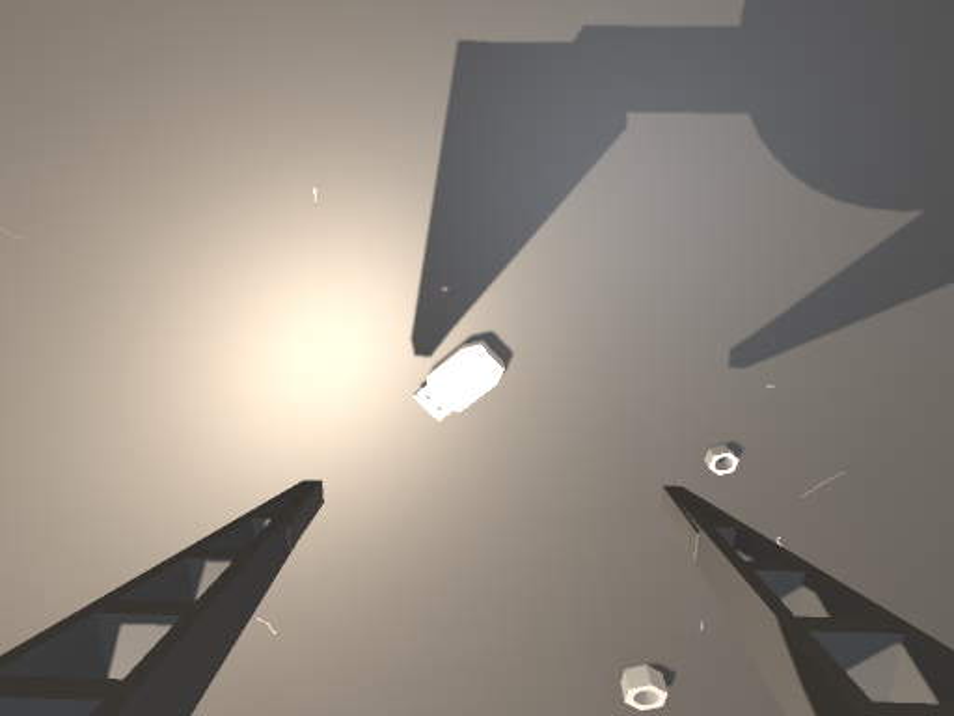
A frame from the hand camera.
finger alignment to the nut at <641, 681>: 8 centimeters to the right, 14 centimeters down.
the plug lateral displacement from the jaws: 1 centimeter to the left.
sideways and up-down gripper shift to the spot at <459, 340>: 1 centimeter to the left, 4 centimeters up.
